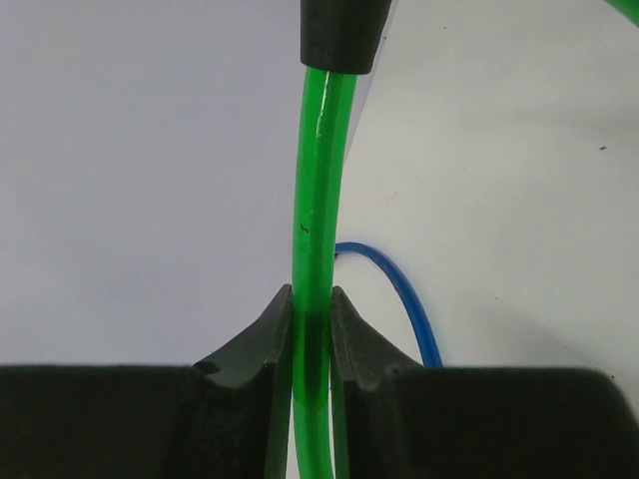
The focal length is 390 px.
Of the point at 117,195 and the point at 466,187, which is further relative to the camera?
the point at 117,195

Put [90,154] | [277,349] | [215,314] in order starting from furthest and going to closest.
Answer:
[215,314] → [90,154] → [277,349]

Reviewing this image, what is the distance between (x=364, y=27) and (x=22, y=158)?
1.733 ft

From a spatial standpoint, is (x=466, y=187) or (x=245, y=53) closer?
(x=466, y=187)

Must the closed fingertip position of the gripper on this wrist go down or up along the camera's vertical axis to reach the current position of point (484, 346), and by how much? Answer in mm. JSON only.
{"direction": "down", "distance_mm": 46}

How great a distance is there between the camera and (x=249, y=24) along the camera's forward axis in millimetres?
471

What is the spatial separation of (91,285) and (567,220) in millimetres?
553

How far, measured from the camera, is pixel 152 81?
0.465 metres

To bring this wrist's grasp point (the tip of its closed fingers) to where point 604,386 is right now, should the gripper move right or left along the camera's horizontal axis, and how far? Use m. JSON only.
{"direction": "right", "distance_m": 0.029}

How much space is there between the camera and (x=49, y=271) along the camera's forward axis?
0.505 metres

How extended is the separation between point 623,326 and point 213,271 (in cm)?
48.8

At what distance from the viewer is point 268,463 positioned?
0.069 m

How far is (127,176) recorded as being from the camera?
0.492 meters

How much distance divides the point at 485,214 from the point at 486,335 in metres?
0.083

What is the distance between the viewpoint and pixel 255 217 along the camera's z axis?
21.70 inches

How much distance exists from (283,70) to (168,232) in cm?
26.4

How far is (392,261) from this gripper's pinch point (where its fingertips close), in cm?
23.3

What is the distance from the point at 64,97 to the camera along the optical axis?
447mm

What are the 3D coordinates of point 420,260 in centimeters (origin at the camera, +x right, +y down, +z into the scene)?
(8.3, 1.3, 32.9)

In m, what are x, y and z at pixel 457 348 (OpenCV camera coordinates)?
(0.093, 0.071, 0.265)

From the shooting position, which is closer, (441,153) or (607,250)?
(607,250)

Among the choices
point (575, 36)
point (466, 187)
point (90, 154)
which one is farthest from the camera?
point (90, 154)

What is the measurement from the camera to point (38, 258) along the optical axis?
496mm

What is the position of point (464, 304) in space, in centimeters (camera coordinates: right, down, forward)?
(9.9, 4.1, 26.8)

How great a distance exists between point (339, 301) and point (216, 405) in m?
0.081

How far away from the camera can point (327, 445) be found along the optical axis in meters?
0.125

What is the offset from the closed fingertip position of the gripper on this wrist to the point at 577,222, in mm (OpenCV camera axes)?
(139, -31, 54)
